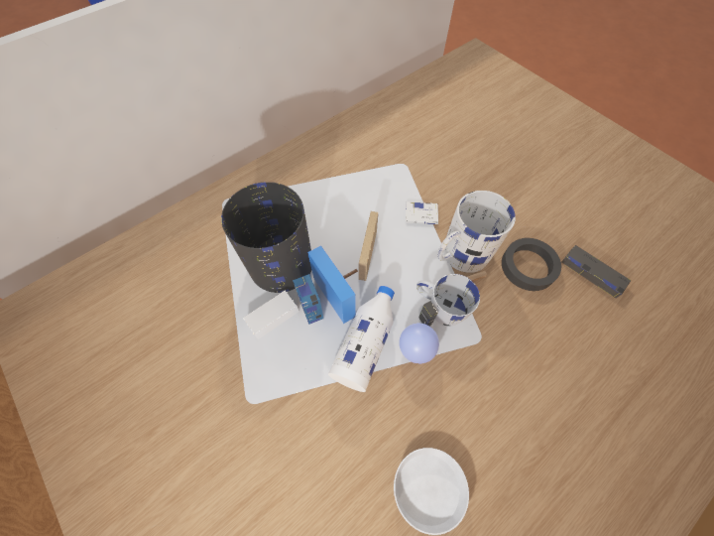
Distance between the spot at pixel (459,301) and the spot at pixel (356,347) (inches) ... 8.9 in
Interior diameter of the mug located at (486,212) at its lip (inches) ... 3.6 in
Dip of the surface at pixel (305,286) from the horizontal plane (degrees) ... 0 degrees
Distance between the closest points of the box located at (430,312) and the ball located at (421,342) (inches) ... 0.4 in
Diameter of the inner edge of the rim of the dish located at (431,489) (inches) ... 4.1 in
